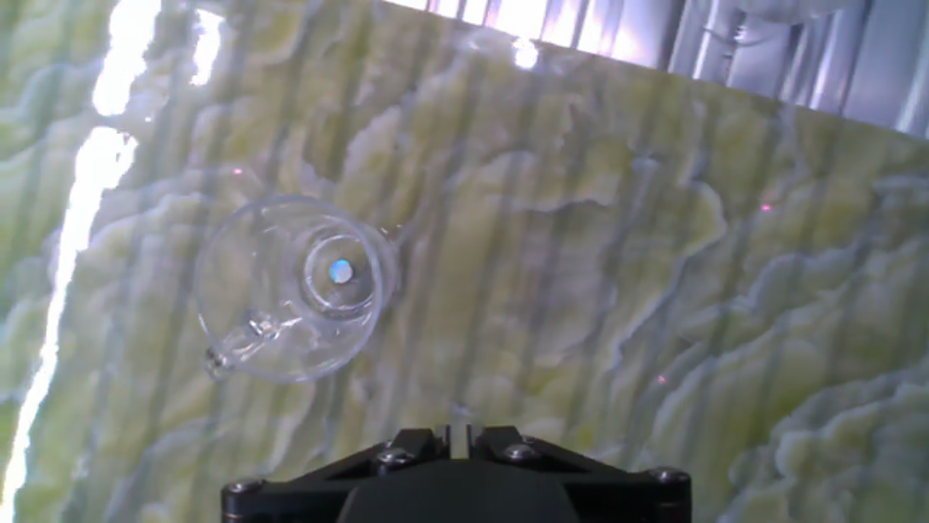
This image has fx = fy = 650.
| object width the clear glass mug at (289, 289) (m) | 0.137 |
